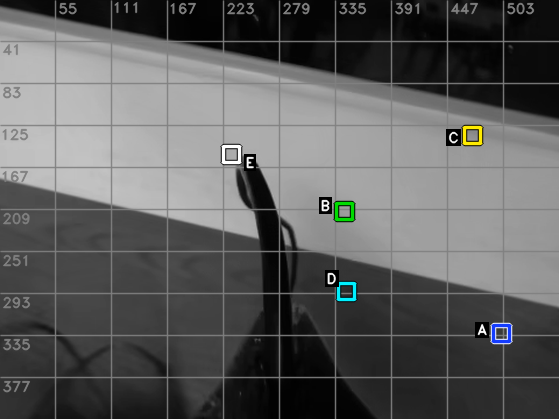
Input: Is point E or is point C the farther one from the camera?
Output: point E
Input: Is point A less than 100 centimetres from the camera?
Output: yes
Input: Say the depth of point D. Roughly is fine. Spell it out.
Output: seventy-seven centimetres
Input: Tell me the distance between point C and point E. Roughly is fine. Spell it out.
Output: forty-one centimetres
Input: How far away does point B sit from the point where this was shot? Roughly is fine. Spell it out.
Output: seventy-four centimetres
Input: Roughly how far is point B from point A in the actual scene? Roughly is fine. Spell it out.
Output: thirty-nine centimetres
